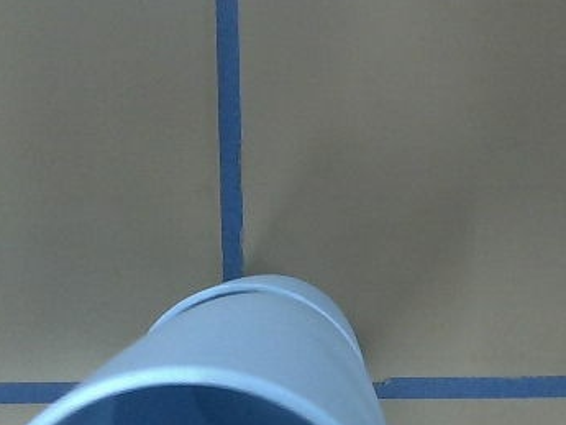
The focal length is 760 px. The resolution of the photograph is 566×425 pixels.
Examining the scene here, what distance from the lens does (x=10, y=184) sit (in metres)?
0.36

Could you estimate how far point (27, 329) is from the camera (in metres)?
0.36

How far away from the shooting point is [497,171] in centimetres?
33.5

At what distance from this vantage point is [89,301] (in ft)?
1.18

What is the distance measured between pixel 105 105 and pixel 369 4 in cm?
12.7

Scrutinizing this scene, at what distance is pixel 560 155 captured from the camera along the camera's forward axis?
0.33 metres

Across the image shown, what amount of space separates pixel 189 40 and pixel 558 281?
0.20 metres

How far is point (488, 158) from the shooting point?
0.34 m

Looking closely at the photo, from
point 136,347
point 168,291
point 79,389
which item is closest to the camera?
point 79,389

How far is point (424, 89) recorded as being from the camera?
33.8cm

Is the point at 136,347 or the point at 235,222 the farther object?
the point at 235,222

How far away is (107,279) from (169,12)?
12.5 cm

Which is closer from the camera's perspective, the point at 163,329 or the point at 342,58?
the point at 163,329

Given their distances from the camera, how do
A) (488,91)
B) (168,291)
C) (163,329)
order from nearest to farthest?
(163,329) → (488,91) → (168,291)

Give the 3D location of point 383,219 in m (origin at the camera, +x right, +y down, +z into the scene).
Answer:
(0.045, 0.003, 0.342)

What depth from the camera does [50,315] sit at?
363mm

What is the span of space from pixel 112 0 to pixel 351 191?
0.451 ft

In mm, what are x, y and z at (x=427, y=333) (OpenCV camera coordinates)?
(66, 55, 342)

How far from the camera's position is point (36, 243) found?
36.2 centimetres

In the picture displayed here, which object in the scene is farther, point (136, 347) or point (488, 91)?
point (488, 91)

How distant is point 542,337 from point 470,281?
0.136ft

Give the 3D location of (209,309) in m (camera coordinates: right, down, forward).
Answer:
(-0.020, 0.027, 0.211)

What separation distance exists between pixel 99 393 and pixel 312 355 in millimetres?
58
